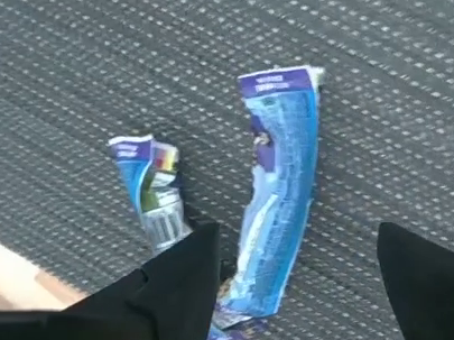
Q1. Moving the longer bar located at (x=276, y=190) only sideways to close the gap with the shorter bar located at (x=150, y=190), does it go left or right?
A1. Left.

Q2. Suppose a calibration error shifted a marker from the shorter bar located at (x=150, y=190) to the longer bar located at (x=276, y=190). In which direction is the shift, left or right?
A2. Right.

